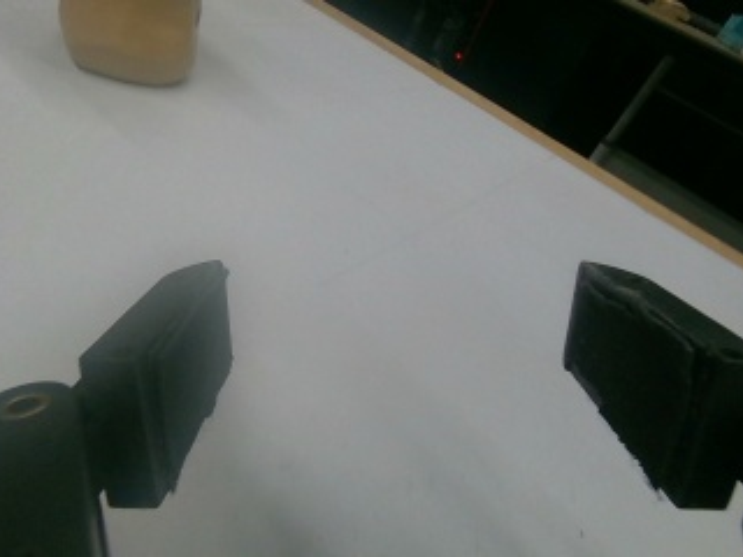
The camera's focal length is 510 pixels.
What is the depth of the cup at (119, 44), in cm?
25.1
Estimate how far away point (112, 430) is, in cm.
6.6
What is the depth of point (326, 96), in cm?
34.3
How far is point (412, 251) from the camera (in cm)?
23.8
